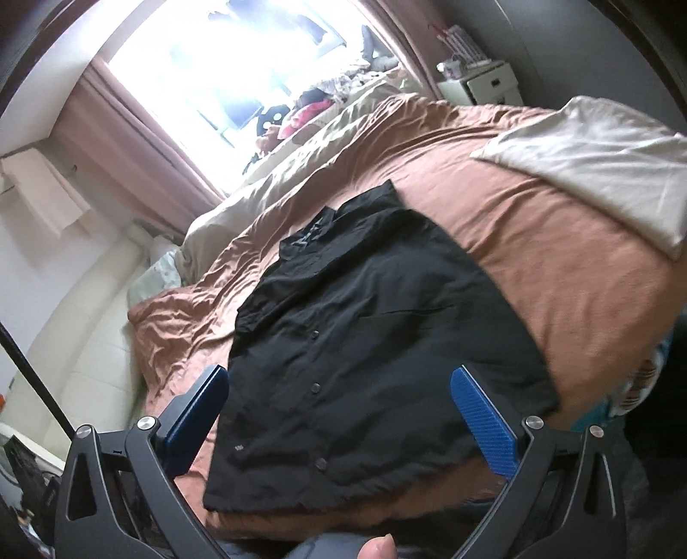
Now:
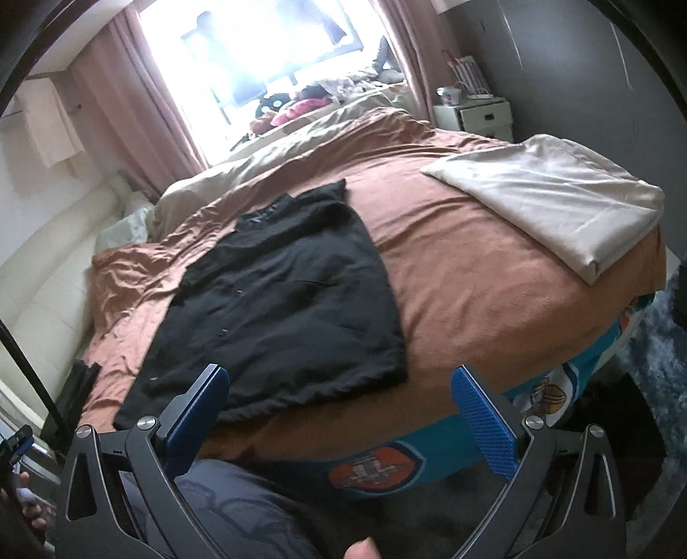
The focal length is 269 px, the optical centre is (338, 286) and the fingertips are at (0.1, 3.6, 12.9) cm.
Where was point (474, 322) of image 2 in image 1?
[598, 327]
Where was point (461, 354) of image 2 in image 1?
[596, 365]
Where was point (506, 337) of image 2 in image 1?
[627, 336]
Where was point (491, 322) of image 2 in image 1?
[612, 323]
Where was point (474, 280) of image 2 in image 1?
[585, 278]
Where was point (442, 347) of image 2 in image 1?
[578, 362]
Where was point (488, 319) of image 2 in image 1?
[609, 320]
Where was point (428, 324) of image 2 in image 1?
[558, 339]
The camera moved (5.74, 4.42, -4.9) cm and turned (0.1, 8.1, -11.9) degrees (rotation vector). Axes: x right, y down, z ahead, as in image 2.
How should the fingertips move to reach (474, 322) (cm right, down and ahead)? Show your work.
In image 1: (598, 327)
Lens distortion: too large to triangulate
Estimated depth ~ 20.4 cm
Right of the camera ~ 11.4 cm
Down from the camera ~ 3.1 cm
From the fingertips = (right, down, depth) - fingertips = (11.4, 3.1, 20.4) - (0.1, 3.6, 12.9) = (11.3, -0.5, 7.5) cm
Between the fingers? no
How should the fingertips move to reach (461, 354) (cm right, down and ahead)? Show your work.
In image 1: (596, 365)
Lens distortion: too large to triangulate
Estimated depth ~ 19.0 cm
Right of the camera ~ 9.7 cm
Down from the camera ~ 5.4 cm
From the fingertips = (right, down, depth) - fingertips = (9.7, 5.4, 19.0) - (0.1, 3.6, 12.9) = (9.6, 1.8, 6.1) cm
Between the fingers? no
